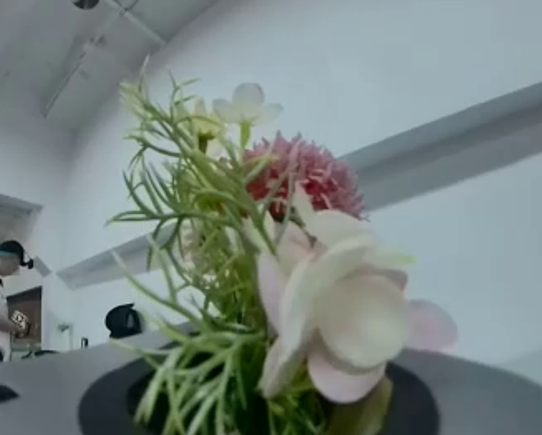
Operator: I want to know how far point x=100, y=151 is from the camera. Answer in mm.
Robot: I'd say 1790 mm.
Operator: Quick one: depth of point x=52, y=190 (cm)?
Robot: Maybe 202.7 cm.
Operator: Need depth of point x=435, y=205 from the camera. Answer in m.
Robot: Looks like 0.721 m.
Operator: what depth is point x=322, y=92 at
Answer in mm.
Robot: Looks like 844 mm.
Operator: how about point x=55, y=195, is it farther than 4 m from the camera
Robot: no
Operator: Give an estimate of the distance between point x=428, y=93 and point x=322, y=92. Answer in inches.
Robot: Close to 14.5 in.
